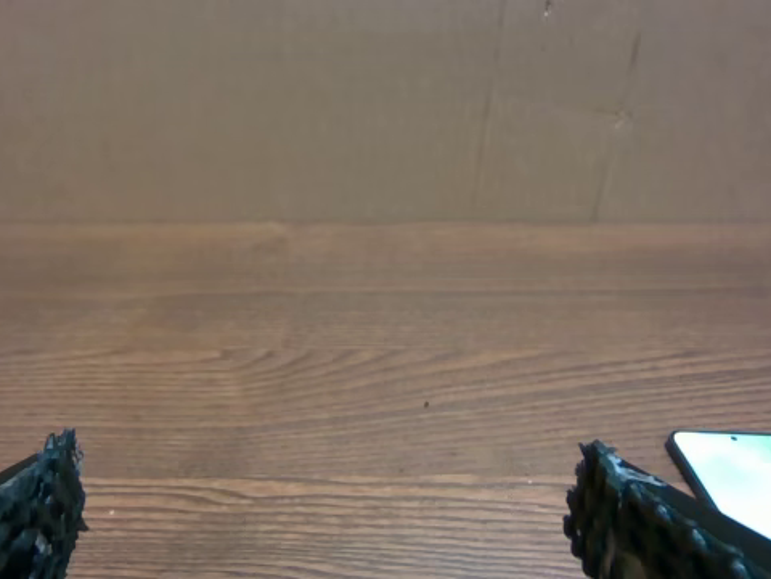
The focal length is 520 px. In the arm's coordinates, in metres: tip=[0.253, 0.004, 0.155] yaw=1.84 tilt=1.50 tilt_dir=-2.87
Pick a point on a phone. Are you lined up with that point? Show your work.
Phone: pixel (755, 473)
Where the gripper would land if it went straight down: below the picture
Offset right in the picture: about 0.240 m
Offset up in the picture: about 0.134 m
Picture right, in the arm's axes = (cos(yaw), sin(yaw)) = (cos(1.84), sin(1.84)) = (-0.266, 0.964)
Picture up, in the arm's axes = (-sin(yaw), cos(yaw)) = (-0.964, -0.266)
Move = offset right * picture right + offset up * picture up = 0.240 * (-0.266, 0.964) + 0.134 * (-0.964, -0.266) = (-0.193, 0.196) m
Goal = tip + move = (0.253, 0.004) + (-0.193, 0.196) = (0.060, 0.200) m
Distance to move = sqrt((-0.193)^2 + 0.196^2) = 0.275 m
Lined up (within 0.02 m)? 0.275 >= 0.02, so no
